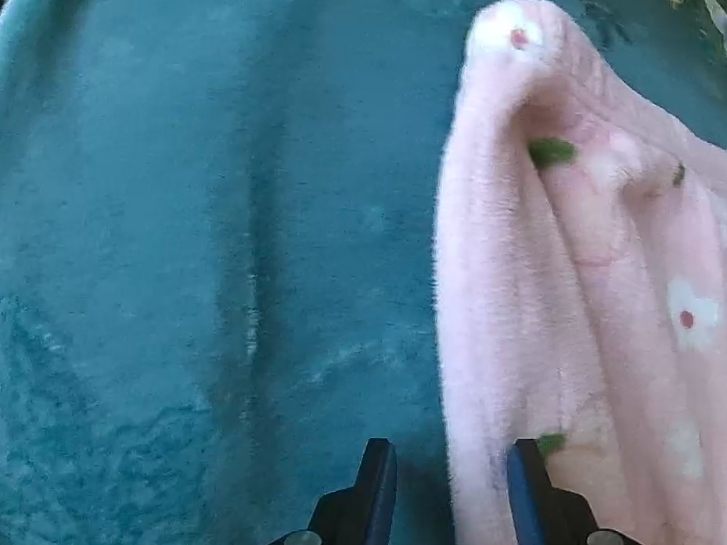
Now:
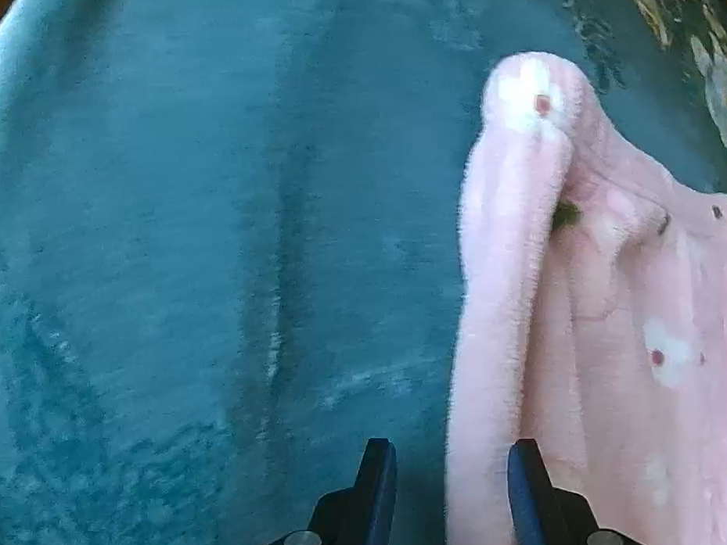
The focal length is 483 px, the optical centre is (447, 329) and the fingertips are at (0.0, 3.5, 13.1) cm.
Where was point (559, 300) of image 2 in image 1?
[557, 248]
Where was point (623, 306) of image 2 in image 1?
[634, 258]
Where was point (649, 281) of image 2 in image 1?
[667, 237]
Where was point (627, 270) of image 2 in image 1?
[637, 220]
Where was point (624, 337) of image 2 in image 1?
[637, 290]
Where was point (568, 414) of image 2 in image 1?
[582, 381]
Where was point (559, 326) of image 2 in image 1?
[558, 278]
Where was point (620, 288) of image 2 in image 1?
[628, 236]
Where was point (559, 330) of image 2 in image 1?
[559, 282]
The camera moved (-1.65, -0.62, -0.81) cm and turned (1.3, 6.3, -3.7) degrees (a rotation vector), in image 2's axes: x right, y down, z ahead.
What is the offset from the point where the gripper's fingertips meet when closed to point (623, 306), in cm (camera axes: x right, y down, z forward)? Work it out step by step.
Same point in image 1: (634, 258)
Lens distortion: too large to triangulate
Estimated depth ≈ 18.8 cm
Right of the camera ≈ 7.2 cm
Down from the camera ≈ -0.9 cm
From the fingertips = (right, down, depth) − fingertips = (7.2, -0.9, 18.8) − (0.0, 3.5, 13.1) = (7.2, -4.4, 5.7) cm
If I closed now, would that point be between the fingertips? no
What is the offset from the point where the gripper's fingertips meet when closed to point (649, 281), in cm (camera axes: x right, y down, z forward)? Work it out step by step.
Same point in image 1: (667, 237)
Lens distortion: too large to triangulate
Estimated depth ≈ 21.2 cm
Right of the camera ≈ 9.5 cm
Down from the camera ≈ -2.2 cm
From the fingertips = (right, down, depth) − fingertips = (9.5, -2.2, 21.2) − (0.0, 3.5, 13.1) = (9.5, -5.7, 8.1) cm
If I closed now, would that point be between the fingertips? no
